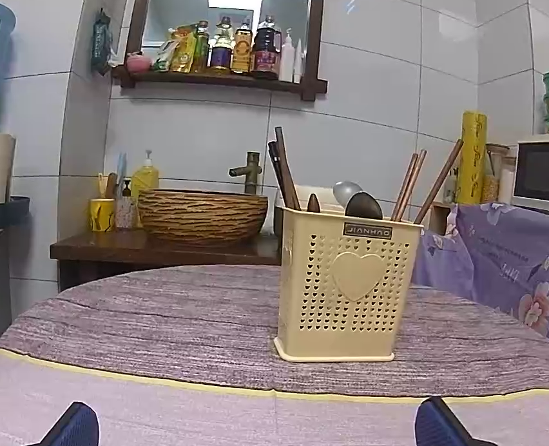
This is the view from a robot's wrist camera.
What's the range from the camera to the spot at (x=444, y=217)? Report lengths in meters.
1.49m.
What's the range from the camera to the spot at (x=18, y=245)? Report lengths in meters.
0.98m.
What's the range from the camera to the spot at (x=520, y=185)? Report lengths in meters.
1.15m.
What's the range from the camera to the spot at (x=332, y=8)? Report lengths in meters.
1.44m.
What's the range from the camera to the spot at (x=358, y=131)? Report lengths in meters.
1.51m.
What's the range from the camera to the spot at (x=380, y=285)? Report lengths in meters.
0.40m.
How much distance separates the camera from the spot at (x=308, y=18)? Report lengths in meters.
1.41m.
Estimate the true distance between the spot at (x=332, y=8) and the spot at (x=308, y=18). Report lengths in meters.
0.13m.
